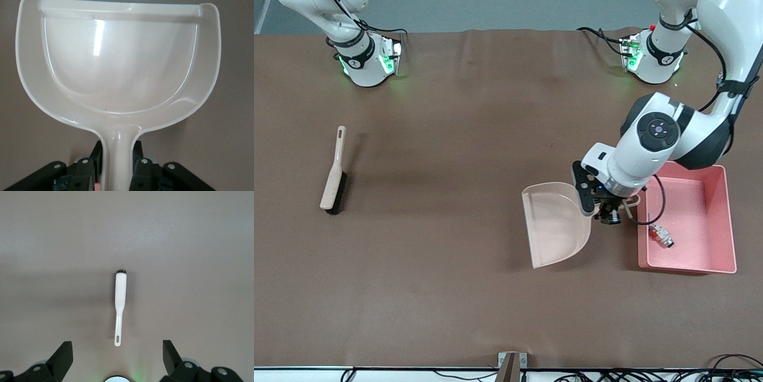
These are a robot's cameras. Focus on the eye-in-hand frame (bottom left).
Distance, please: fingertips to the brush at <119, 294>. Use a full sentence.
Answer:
The brush at <119, 294> lies roughly 41.0 cm from the fingertips.
